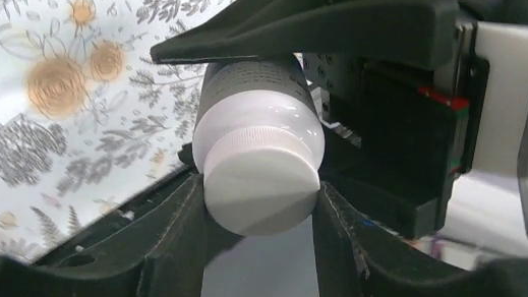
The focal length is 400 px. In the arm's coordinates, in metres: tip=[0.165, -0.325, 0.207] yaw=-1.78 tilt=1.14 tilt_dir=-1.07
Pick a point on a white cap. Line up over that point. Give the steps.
White cap: at (262, 181)
Spot straight below the gripper: (261, 188)
Offset right in the picture ≈ -0.016 m
Offset up in the picture ≈ 0.010 m
Picture right, in the arm's axes = (cos(yaw), sin(yaw)) = (cos(-1.78), sin(-1.78)) = (-0.208, -0.978)
Picture up, in the arm's axes = (-sin(yaw), cos(yaw)) = (0.978, -0.208)
Move = offset right × picture right + offset up × picture up = -0.016 × (-0.208, -0.978) + 0.010 × (0.978, -0.208) = (0.013, 0.014) m
Target = tip + move = (0.165, -0.325) + (0.013, 0.014) = (0.178, -0.311) m
Length of the move = √(0.013² + 0.014²) = 0.019 m
Already lined up (within 0.02 m)? 0.019 < 0.02, so yes
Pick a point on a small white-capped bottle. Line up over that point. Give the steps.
Small white-capped bottle: at (257, 145)
Spot straight below the gripper: (261, 188)
Offset right in the picture ≈ -0.019 m
Offset up in the picture ≈ 0.022 m
Picture right, in the arm's axes = (cos(yaw), sin(yaw)) = (cos(-1.78), sin(-1.78)) = (-0.208, -0.978)
Picture up, in the arm's axes = (-sin(yaw), cos(yaw)) = (0.978, -0.208)
Move = offset right × picture right + offset up × picture up = -0.019 × (-0.208, -0.978) + 0.022 × (0.978, -0.208) = (0.025, 0.014) m
Target = tip + move = (0.165, -0.325) + (0.025, 0.014) = (0.190, -0.311) m
Length of the move = √(0.025² + 0.014²) = 0.029 m
Already lined up (within 0.02 m)? 0.029 ≥ 0.02, so no
